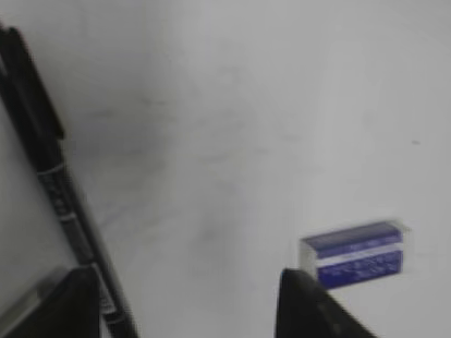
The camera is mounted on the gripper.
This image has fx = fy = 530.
1. How long is the eraser @ 358,254 physically? A rough figure will do.
5 centimetres.
2. Before the grasp: does the eraser @ 358,254 fit within a 1 centimetre grip aperture? Reply YES or NO.
NO.
3. I want to know how far the eraser @ 358,254 is from the camera. A rough figure will do.
23 centimetres.
